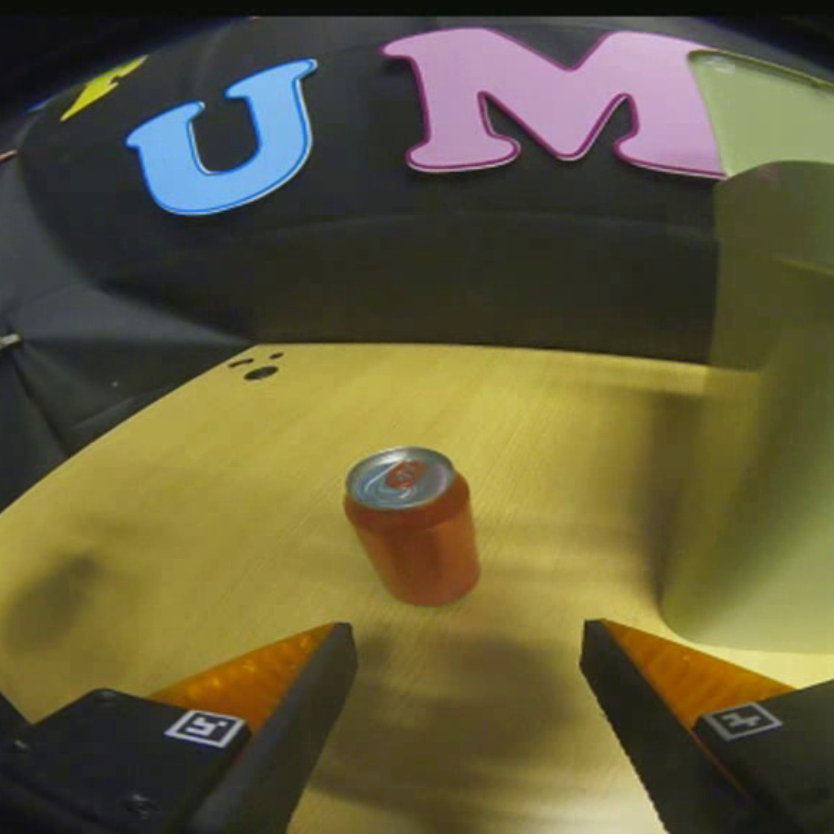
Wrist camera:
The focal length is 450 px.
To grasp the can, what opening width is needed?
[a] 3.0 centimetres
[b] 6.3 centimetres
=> b
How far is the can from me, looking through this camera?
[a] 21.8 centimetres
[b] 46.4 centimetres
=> a
